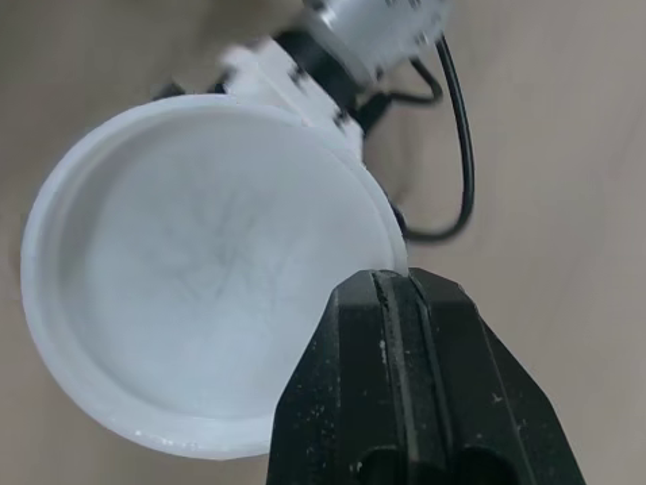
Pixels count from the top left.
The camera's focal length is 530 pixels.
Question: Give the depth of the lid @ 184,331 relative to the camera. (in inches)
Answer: about 4.3 inches

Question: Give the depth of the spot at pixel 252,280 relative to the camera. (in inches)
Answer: about 4.4 inches

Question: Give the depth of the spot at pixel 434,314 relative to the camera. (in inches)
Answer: about 2.8 inches

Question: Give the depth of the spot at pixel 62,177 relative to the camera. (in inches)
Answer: about 3.6 inches

